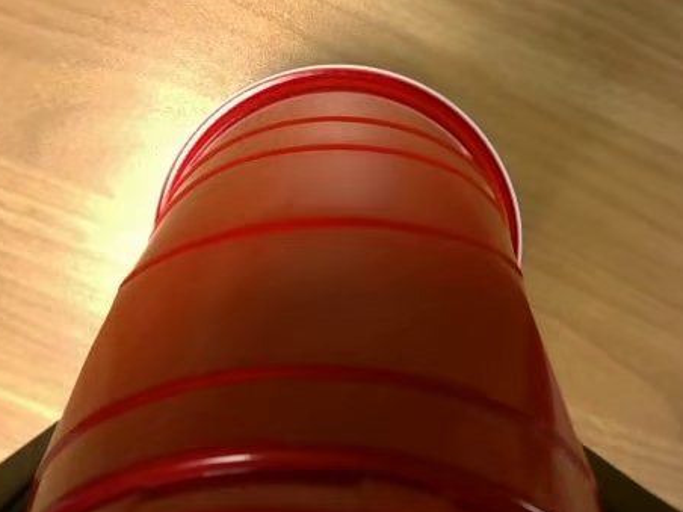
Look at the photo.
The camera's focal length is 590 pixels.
how far away is the spot at (97,53) from the spot at (37,314)
Report lengths in centimetres. Format: JSON

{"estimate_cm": 8.5}

Give me the depth of the spot at (30,180). Report lengths in centimetres. Format: JSON

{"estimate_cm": 17.0}

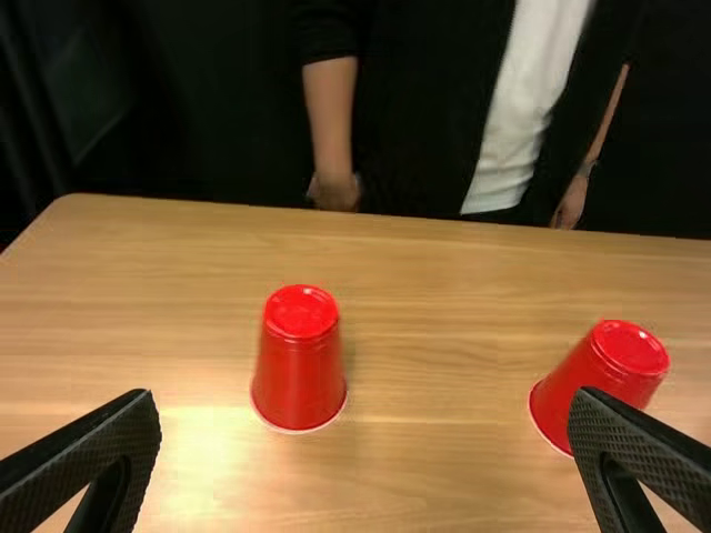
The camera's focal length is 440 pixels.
how far away is the spot at (178,118) from the spot at (351,293)
Report lengths in centimetres. Format: JSON

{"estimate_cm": 42.4}

Give me the depth of the spot at (177,69). Report lengths in centimetres. Format: JSON

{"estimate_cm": 65.2}

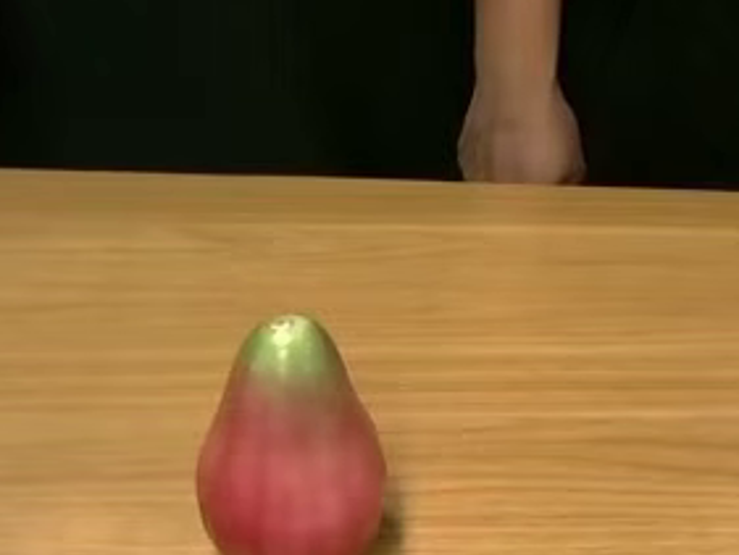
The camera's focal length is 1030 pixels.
how far away is the spot at (377,98) from the spot at (514,316)
Report lengths in centimetres. Format: JSON

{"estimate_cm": 30.0}

Give me the depth of the spot at (24,88). Report lengths in centimetres. Format: JSON

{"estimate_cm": 72.6}

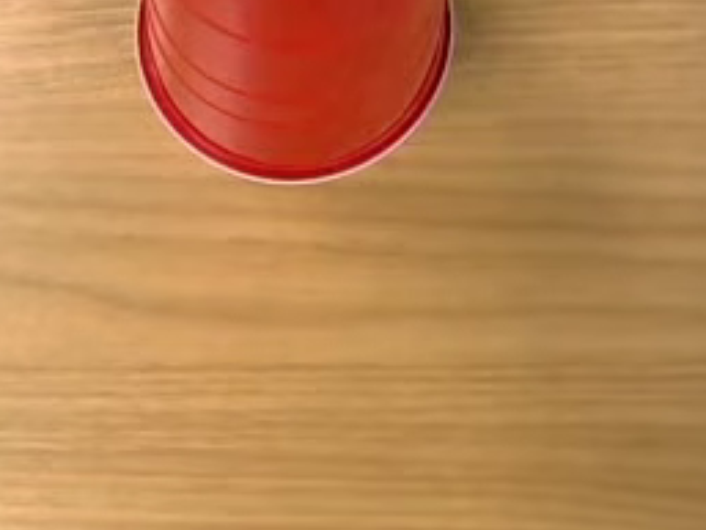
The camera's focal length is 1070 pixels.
how far away is the spot at (627,448) from the spot at (418,523)
Report lengths in centimetres. Format: JSON

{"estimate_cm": 6.5}

Give me the depth of the spot at (468,503). Report lengths in centimetres. Format: JSON

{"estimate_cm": 31.3}

